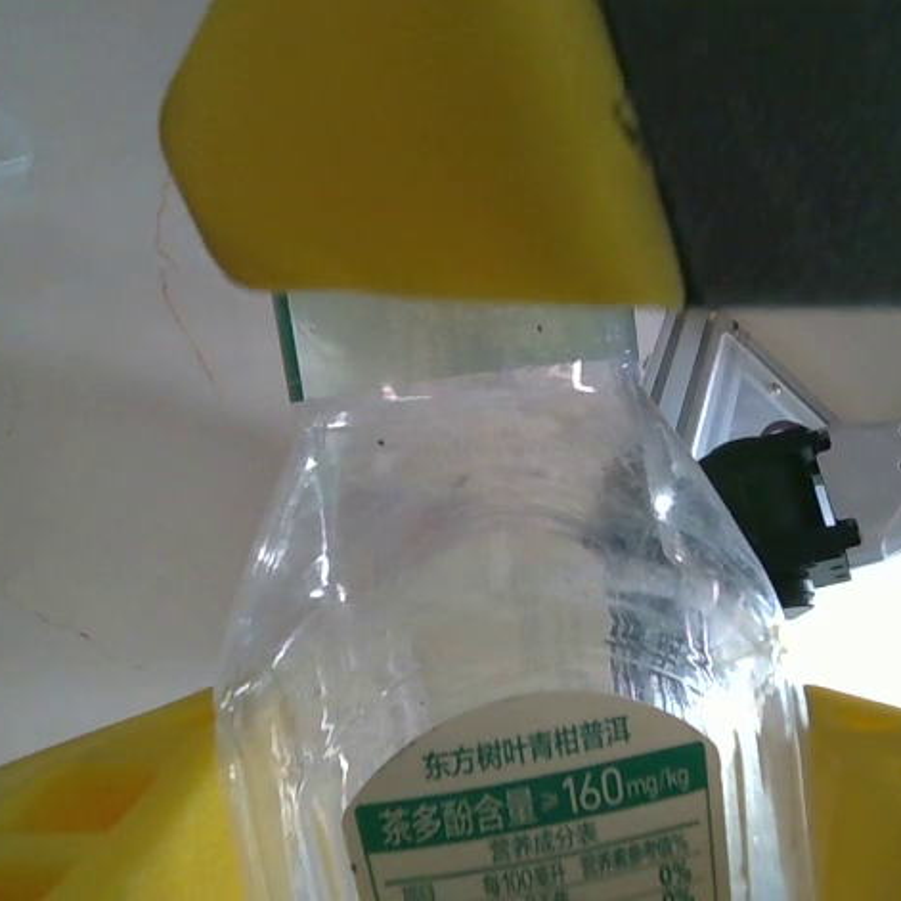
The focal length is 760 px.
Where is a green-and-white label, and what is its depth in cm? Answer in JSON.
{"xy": [548, 796], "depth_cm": 6.0}
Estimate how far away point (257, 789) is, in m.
0.063
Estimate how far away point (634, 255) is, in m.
0.041
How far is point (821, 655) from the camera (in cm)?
55.2
